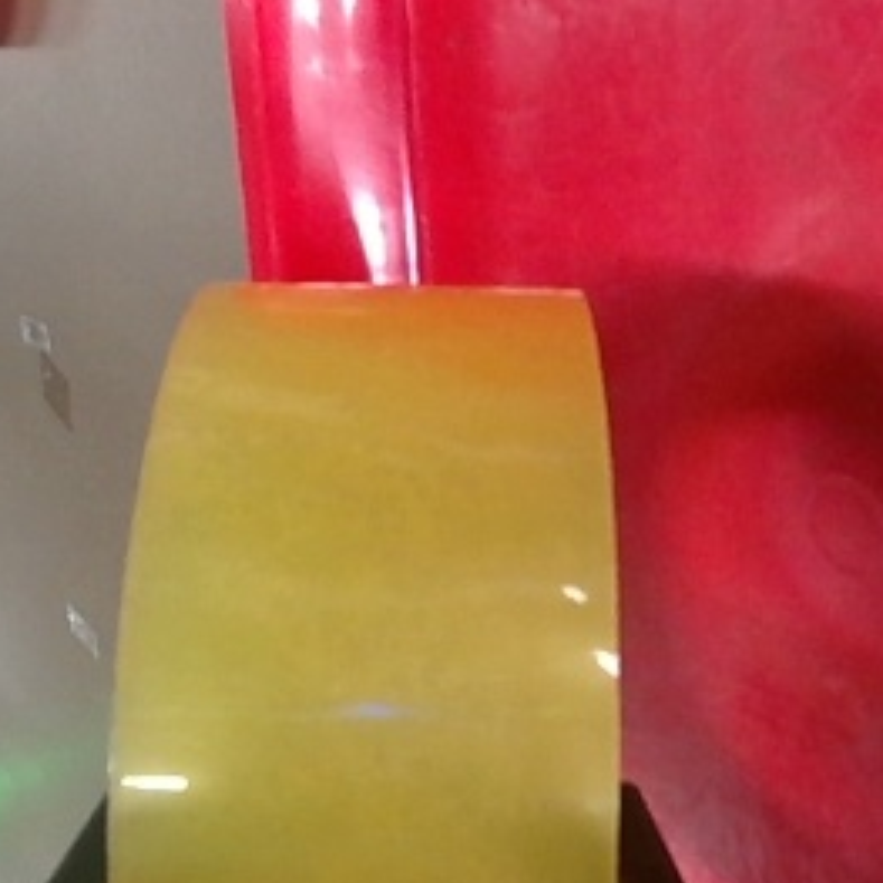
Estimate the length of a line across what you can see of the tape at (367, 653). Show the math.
Actual span: about 5.0 cm
Edges: (115, 720), (616, 720)
Span in pixels = 616 - 115 = 501 px
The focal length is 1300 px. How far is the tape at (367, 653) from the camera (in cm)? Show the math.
Depth = focal length * actual span / span in pixels = 1300 * 5.0 / 501 = 13.0 cm
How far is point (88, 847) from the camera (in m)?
0.139
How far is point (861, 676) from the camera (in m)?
0.201
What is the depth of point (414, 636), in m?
0.132
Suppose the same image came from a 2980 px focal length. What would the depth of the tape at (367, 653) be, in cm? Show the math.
Depth = focal length * actual span / span in pixels = 2980 * 5.0 / 501 = 29.7 cm
